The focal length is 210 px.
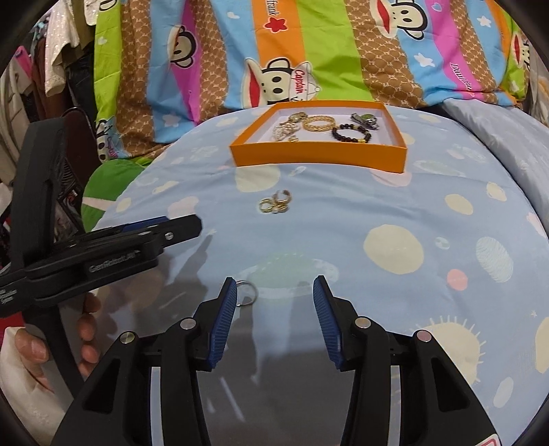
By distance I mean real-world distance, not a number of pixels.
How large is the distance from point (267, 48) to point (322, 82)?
189 mm

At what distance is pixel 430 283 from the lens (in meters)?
0.117

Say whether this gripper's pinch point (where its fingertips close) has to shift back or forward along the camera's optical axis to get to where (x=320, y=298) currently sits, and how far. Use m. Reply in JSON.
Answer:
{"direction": "back", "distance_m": 0.023}

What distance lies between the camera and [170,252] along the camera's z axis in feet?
0.627

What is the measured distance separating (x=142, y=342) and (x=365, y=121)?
365mm

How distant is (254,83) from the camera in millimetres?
488

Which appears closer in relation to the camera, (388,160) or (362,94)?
(388,160)

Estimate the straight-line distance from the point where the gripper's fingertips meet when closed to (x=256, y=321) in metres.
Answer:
0.027

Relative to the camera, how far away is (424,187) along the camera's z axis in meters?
0.180

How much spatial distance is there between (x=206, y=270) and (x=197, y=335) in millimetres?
104

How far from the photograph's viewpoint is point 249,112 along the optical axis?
449 millimetres

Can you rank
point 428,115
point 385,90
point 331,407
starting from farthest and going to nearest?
point 385,90, point 428,115, point 331,407

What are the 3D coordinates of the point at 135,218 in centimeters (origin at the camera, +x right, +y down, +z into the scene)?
(-19.5, -1.7, 25.0)

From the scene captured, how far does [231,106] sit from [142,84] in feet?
0.993

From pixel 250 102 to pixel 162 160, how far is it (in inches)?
12.10

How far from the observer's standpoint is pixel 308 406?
3.48 inches

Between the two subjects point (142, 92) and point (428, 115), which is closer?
point (428, 115)

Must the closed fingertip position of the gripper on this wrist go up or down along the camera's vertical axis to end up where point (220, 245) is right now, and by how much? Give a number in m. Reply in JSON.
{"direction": "up", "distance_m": 0.024}

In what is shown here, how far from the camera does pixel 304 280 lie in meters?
0.144

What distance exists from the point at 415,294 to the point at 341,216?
3.50 inches

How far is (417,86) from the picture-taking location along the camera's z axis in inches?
13.18

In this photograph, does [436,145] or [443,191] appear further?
[436,145]

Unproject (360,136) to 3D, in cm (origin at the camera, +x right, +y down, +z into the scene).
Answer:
(12.5, -14.0, 27.5)

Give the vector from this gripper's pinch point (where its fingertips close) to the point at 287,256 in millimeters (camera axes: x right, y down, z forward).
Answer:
(8, -17, 31)

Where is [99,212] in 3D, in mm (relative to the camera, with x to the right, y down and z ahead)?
(-507, -54, 457)

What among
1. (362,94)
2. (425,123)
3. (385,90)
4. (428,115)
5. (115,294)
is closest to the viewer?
(115,294)

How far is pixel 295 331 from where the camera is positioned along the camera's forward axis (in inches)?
4.78
